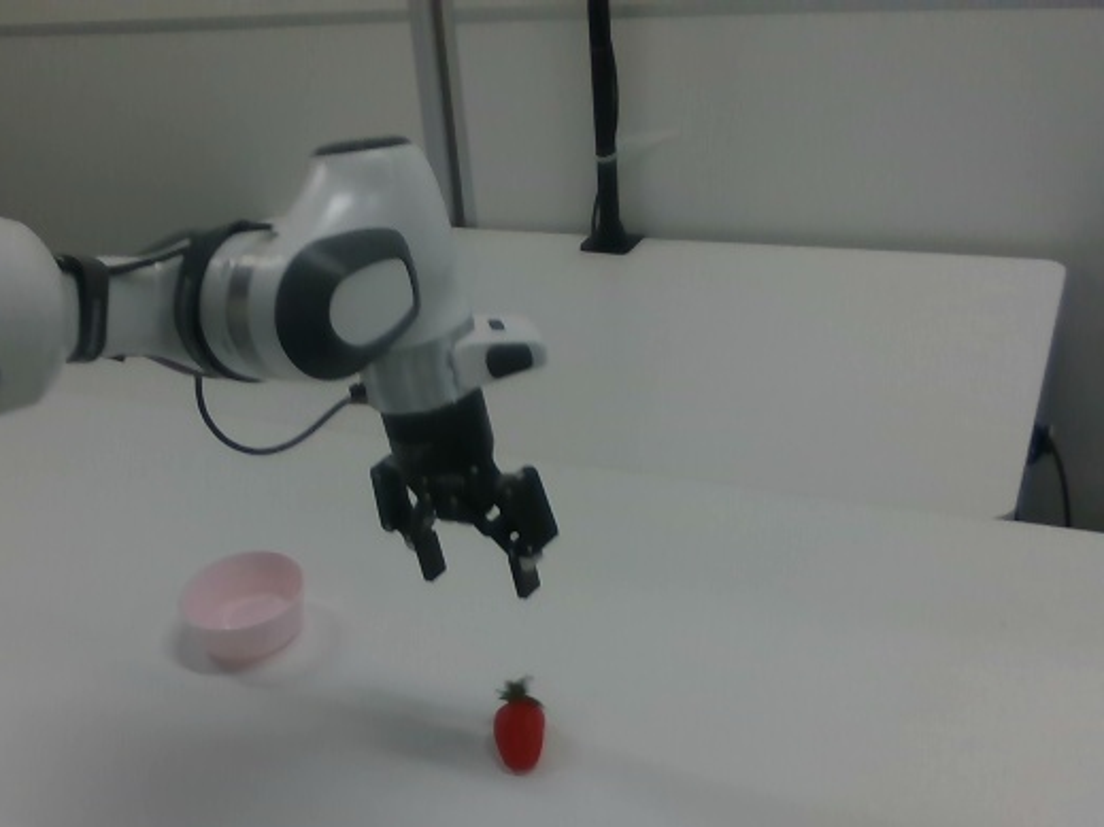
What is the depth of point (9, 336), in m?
0.61
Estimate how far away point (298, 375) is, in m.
0.80
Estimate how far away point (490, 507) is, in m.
0.94
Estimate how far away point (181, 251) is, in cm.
83.1
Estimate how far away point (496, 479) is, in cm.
91.5
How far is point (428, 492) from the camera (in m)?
0.94
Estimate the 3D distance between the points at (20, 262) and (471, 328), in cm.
34.2
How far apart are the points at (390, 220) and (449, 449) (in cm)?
16.9
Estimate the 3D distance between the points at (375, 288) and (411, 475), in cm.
16.9
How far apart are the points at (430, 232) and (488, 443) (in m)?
0.16
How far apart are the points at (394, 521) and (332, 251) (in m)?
0.28
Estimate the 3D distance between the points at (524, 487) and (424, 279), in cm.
16.4
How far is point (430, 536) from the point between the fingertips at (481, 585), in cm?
5.6
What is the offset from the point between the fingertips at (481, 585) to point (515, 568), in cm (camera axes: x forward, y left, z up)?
-5.1, -2.2, 1.5
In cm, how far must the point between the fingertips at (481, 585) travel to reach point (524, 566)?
6.1
